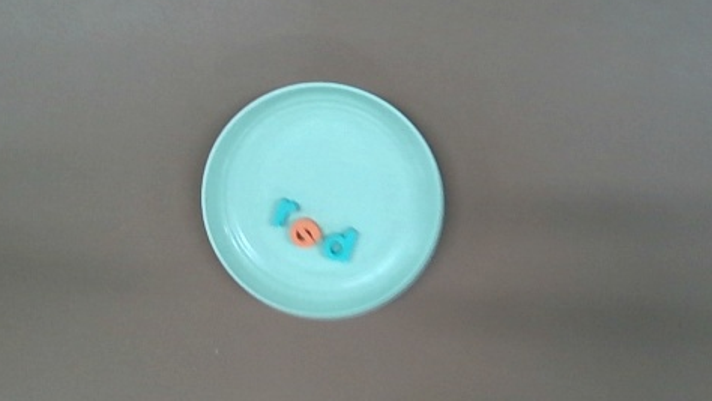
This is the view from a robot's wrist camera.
width (the plate near column 323, row 183) - 199 millimeters
the plate near column 323, row 183 depth estimate - 493 millimeters
